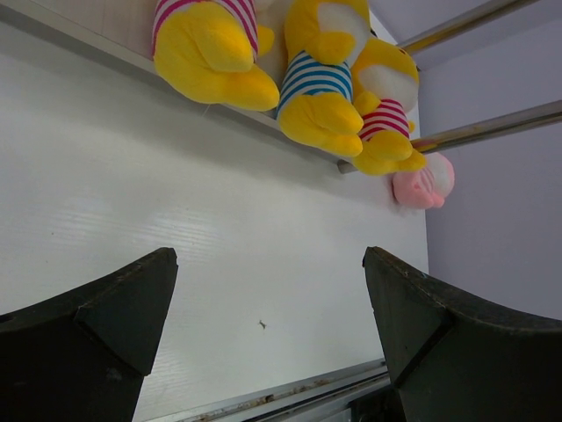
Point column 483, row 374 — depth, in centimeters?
About 6.3cm from the camera.

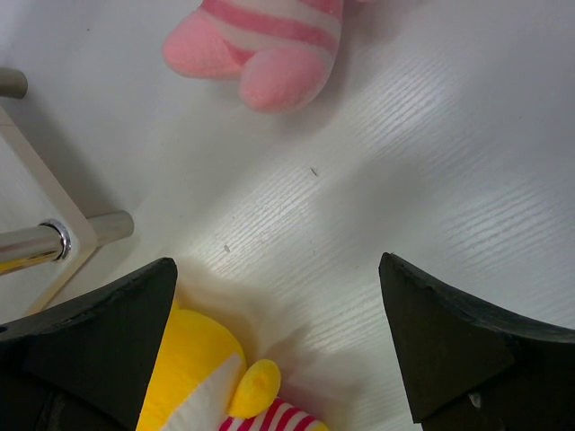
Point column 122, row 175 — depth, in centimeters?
About 29.7cm from the camera.

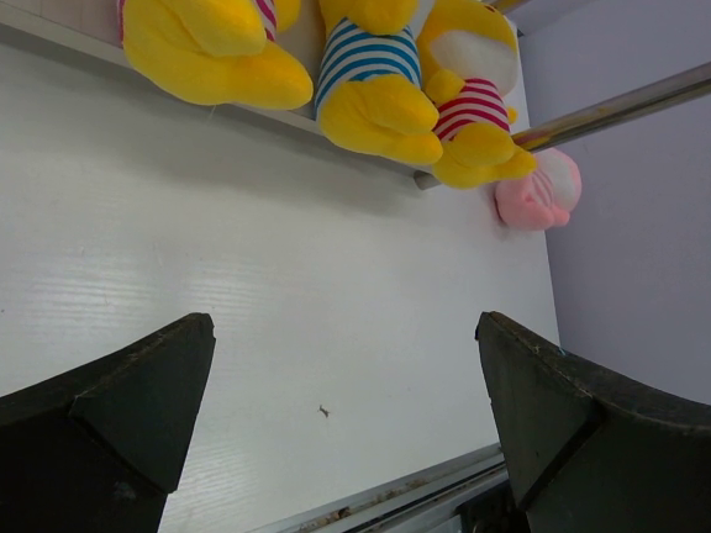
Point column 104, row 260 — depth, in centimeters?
About 28.8cm from the camera.

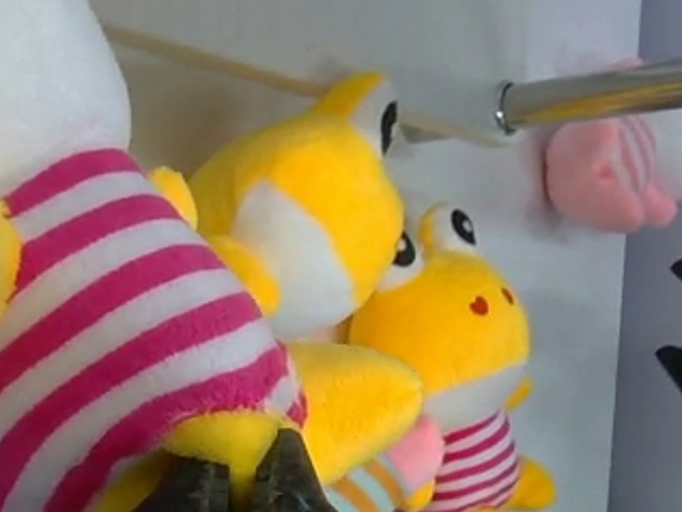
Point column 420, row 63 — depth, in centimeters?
About 42.6cm from the camera.

